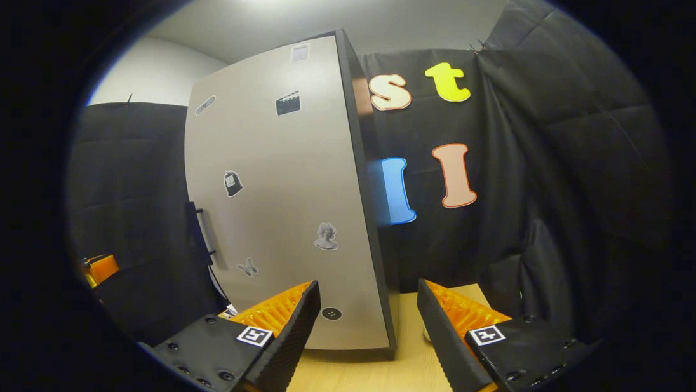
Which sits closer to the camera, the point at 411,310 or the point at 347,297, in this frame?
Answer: I'd say the point at 347,297.
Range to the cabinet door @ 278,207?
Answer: 33.3cm.
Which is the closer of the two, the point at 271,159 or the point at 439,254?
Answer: That would be the point at 271,159.
